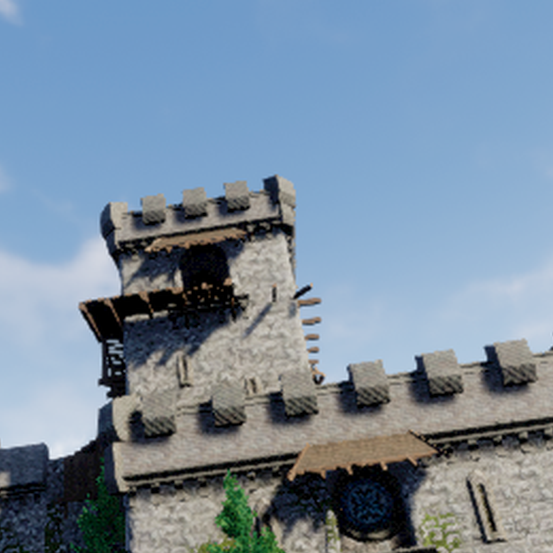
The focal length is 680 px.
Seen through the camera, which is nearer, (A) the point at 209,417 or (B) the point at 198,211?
(A) the point at 209,417

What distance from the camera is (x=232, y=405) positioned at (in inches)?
1107

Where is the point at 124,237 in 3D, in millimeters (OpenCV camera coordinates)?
(-9208, -2089, 40297)

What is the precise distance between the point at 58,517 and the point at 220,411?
18.2 meters

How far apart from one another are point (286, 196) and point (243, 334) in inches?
362

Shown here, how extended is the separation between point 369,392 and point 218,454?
677cm

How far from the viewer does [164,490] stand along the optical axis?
27.1 metres

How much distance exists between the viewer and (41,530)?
38932 mm

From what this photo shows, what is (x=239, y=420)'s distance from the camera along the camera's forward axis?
28.0m

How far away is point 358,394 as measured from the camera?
2833 cm

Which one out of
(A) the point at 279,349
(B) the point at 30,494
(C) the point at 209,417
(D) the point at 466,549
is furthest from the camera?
(B) the point at 30,494

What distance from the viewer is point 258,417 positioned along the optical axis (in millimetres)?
28331

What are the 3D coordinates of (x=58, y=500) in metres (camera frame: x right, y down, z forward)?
(-13.27, 13.75, 38.91)

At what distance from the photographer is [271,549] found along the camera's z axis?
869 inches

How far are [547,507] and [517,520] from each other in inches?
50.2

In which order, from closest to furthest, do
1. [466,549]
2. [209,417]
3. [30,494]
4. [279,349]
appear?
[466,549], [209,417], [279,349], [30,494]

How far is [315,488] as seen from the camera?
27.1 m

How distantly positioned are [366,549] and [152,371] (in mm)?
15371

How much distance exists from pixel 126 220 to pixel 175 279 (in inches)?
207

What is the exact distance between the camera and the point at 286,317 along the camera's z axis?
37538 millimetres

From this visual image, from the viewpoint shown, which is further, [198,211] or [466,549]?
[198,211]

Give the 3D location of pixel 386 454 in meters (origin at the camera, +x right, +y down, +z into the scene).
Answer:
(4.22, 7.18, 26.76)

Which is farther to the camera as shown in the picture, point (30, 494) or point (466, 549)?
point (30, 494)
